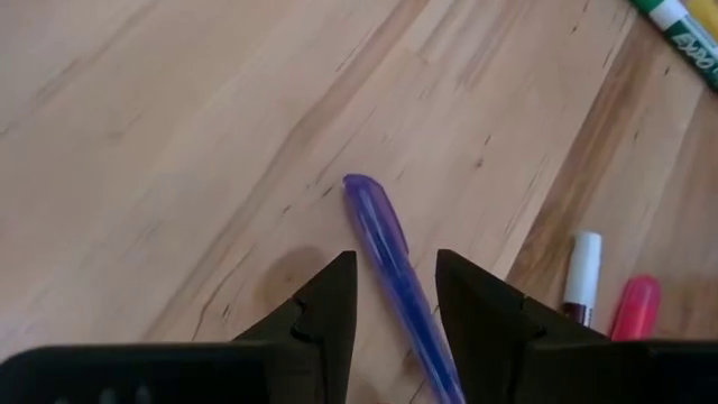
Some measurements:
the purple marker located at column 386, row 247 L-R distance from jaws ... Left: 0.4 cm.
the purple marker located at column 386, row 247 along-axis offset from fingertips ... 1.6 cm.
